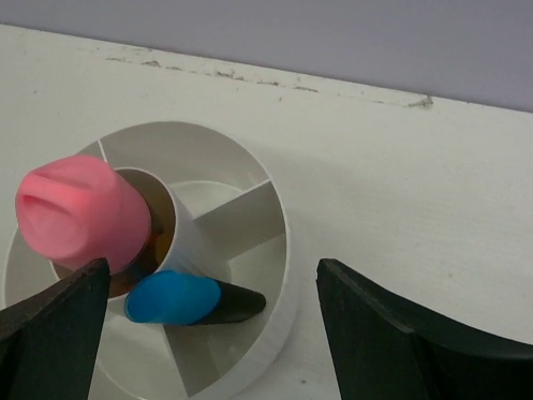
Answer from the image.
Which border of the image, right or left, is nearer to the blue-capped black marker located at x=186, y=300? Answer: left
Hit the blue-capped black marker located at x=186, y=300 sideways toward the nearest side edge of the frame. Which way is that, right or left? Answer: left
